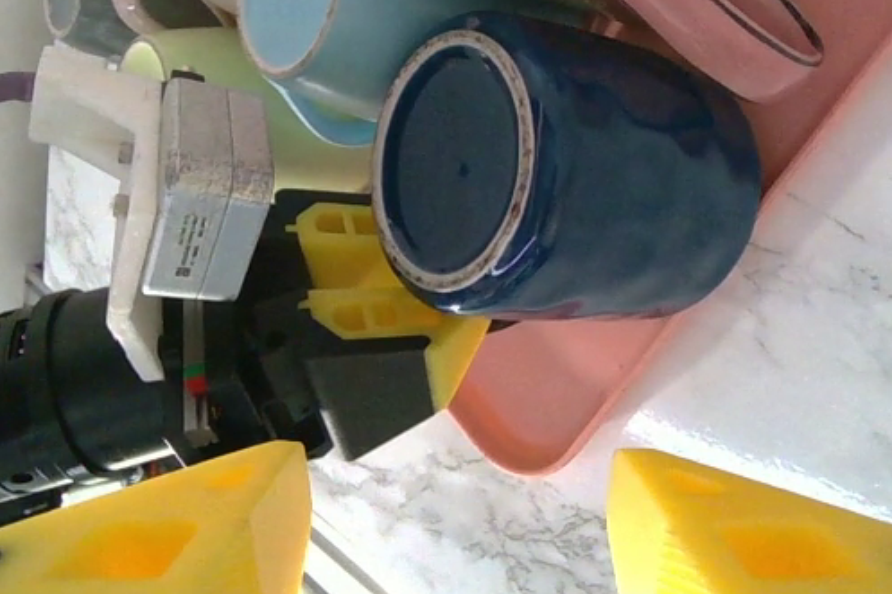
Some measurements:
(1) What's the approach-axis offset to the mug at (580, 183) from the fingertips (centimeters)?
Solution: 8.5 centimeters forward.
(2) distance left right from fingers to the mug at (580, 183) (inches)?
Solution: About 1.1 inches to the right, I think.
